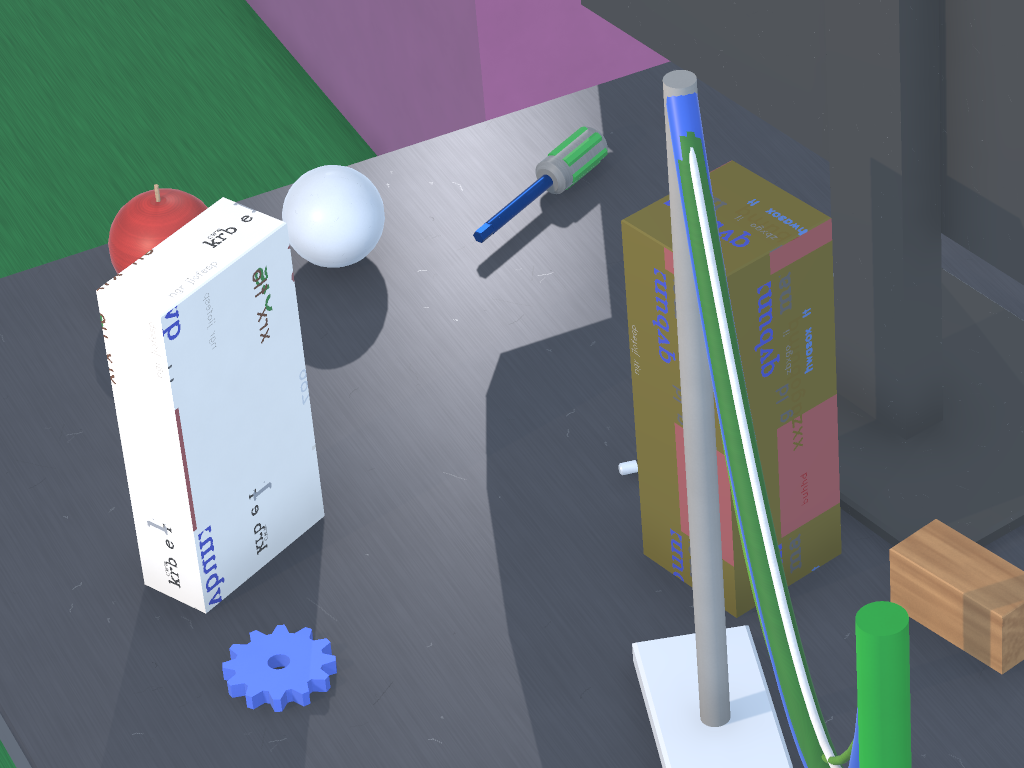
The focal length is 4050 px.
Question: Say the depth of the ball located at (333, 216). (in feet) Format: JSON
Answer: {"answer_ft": 7.2}

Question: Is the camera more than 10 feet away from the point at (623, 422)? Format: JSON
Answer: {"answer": false}

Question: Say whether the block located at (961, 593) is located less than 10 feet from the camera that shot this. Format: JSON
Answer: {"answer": true}

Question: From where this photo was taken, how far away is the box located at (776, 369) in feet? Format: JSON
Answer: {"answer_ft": 6.3}

